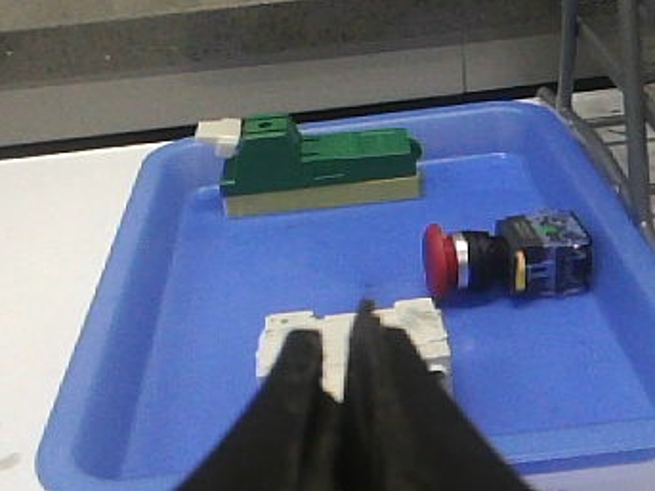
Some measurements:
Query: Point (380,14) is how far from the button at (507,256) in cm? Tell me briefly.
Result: The direct distance between the button at (507,256) and point (380,14) works out to 26.9 centimetres.
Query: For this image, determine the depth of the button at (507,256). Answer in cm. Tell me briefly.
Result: Seen from the camera, the button at (507,256) lies at a depth of 44.7 centimetres.
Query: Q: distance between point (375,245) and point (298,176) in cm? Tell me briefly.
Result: Measured point to point, point (375,245) and point (298,176) are 6.9 centimetres apart.
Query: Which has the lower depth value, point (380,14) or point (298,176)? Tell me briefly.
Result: From the camera's viewpoint, the closer of point (380,14) and point (298,176) is point (298,176).
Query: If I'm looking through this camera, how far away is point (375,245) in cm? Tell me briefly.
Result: Point (375,245) appears at a camera distance of 51.9 centimetres.
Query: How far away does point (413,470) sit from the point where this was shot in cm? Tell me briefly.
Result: Point (413,470) has a depth from the camera of 8.3 centimetres.
